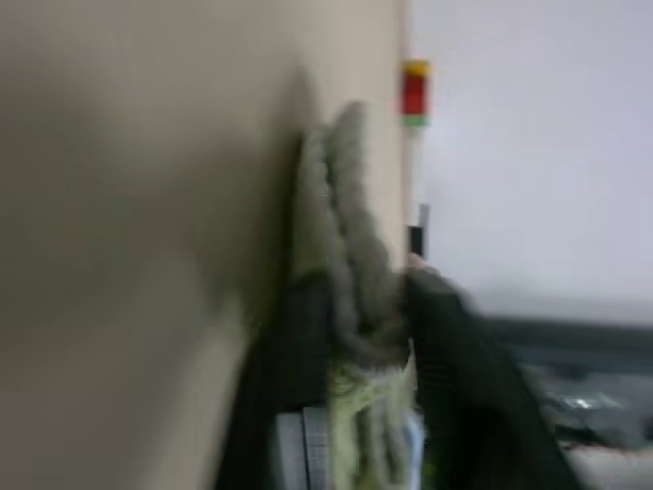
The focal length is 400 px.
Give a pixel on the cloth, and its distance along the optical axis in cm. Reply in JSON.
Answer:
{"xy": [347, 215], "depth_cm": 10.4}

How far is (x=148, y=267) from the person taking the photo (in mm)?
76

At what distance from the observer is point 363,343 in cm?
8.8

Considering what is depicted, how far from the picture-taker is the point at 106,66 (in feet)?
0.212

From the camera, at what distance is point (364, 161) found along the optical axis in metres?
0.114

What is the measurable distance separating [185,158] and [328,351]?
48mm

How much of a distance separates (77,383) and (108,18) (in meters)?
0.059

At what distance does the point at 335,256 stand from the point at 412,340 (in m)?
0.028

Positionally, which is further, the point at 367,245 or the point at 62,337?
the point at 367,245

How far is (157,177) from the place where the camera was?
0.077 m

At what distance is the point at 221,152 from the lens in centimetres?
8.9

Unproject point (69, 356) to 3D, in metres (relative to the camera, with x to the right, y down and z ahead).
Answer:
(-0.040, 0.017, 0.062)

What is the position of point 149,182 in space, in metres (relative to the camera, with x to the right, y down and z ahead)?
(-0.033, -0.012, 0.076)

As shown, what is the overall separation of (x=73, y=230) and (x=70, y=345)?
0.059ft

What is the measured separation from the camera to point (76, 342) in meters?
0.063

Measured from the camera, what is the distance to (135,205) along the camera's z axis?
73 millimetres

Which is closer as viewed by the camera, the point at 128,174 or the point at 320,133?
the point at 128,174

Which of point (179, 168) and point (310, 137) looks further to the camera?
point (310, 137)
